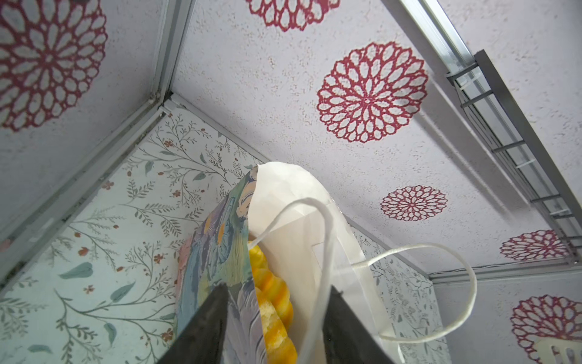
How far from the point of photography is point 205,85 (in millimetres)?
489

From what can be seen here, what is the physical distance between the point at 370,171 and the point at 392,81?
239mm

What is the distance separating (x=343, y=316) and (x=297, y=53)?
0.43 meters

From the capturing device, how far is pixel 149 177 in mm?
383

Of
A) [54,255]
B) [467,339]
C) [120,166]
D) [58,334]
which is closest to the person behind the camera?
[58,334]

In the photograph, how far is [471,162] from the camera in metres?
0.48

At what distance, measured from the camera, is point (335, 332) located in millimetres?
75

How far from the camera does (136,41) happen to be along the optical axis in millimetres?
346

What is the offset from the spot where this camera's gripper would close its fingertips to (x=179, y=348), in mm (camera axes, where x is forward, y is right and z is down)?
(-29, -29, 0)

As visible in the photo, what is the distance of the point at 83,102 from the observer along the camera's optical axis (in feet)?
1.00

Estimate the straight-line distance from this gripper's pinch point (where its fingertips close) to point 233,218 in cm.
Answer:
8.9

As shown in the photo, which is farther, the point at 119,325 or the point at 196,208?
the point at 196,208

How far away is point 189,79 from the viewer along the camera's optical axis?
489 mm

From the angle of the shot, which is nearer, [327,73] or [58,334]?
[58,334]

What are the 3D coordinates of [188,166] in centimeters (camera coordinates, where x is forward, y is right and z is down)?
(43.6, -18.2, -2.7)

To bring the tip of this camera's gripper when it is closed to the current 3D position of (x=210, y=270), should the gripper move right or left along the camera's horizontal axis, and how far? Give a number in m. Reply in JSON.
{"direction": "left", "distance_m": 0.058}

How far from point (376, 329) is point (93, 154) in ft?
1.67

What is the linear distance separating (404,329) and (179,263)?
689 mm

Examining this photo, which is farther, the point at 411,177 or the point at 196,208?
the point at 411,177

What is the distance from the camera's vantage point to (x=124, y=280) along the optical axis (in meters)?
0.30

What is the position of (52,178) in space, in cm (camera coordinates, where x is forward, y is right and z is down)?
(32.8, -35.8, -0.3)

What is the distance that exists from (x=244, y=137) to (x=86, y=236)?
38.6 centimetres

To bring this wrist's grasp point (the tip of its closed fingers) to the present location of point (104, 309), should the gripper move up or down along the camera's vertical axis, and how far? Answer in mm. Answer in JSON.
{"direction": "down", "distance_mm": 116}

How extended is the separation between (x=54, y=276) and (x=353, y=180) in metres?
0.64

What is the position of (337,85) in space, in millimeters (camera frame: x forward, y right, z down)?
(424, 132, -186)

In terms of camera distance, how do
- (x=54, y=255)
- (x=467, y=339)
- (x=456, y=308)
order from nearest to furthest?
1. (x=54, y=255)
2. (x=467, y=339)
3. (x=456, y=308)

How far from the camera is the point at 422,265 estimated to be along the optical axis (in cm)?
85.8
